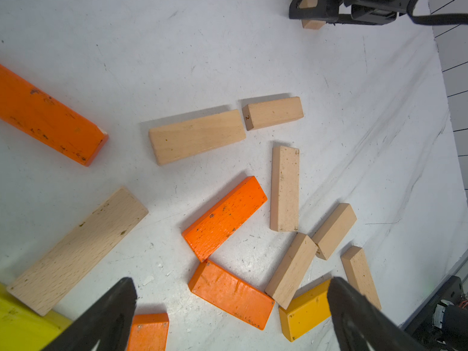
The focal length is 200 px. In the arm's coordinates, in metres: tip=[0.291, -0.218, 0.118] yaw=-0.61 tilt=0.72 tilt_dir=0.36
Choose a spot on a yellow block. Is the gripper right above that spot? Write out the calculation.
Yellow block: pixel (308, 311)
Spot straight below the gripper: (176, 241)
Gap right in the image ≈ 0.144 m
Gap up in the image ≈ -0.081 m
Image right, in the arm's axes = (cos(yaw), sin(yaw)) = (cos(-0.61), sin(-0.61)) = (0.820, -0.573)
Image up, in the arm's axes = (-sin(yaw), cos(yaw)) = (0.573, 0.820)
Move = gap right × image right + gap up × image up = 0.144 × (0.820, -0.573) + (-0.081) × (0.573, 0.820) = (0.072, -0.149) m
Target = tip + move = (0.291, -0.218) + (0.072, -0.149) = (0.363, -0.367) m
Length of the move = √(0.072² + (-0.149)²) = 0.165 m
Lined up (within 0.02 m)? 0.165 ≥ 0.02, so no
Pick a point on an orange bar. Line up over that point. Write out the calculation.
Orange bar: pixel (224, 290)
Spot straight below the gripper: (176, 241)
Gap right in the image ≈ 0.041 m
Gap up in the image ≈ -0.042 m
Image right, in the arm's axes = (cos(yaw), sin(yaw)) = (cos(-0.61), sin(-0.61)) = (0.820, -0.573)
Image up, in the arm's axes = (-sin(yaw), cos(yaw)) = (0.573, 0.820)
Move = gap right × image right + gap up × image up = 0.041 × (0.820, -0.573) + (-0.042) × (0.573, 0.820) = (0.010, -0.058) m
Target = tip + move = (0.291, -0.218) + (0.010, -0.058) = (0.301, -0.276) m
Length of the move = √(0.010² + (-0.058)²) = 0.059 m
Already lined up (within 0.02 m)? 0.059 ≥ 0.02, so no
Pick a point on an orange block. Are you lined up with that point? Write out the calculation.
Orange block: pixel (16, 98)
Spot straight below the gripper: (176, 241)
Gap right in the image ≈ -0.112 m
Gap up in the image ≈ 0.100 m
Image right, in the arm's axes = (cos(yaw), sin(yaw)) = (cos(-0.61), sin(-0.61)) = (0.820, -0.573)
Image up, in the arm's axes = (-sin(yaw), cos(yaw)) = (0.573, 0.820)
Move = gap right × image right + gap up × image up = -0.112 × (0.820, -0.573) + 0.100 × (0.573, 0.820) = (-0.035, 0.146) m
Target = tip + move = (0.291, -0.218) + (-0.035, 0.146) = (0.256, -0.072) m
Length of the move = √((-0.035)² + 0.146²) = 0.150 m
Lined up (within 0.02 m)? 0.150 ≥ 0.02, so no
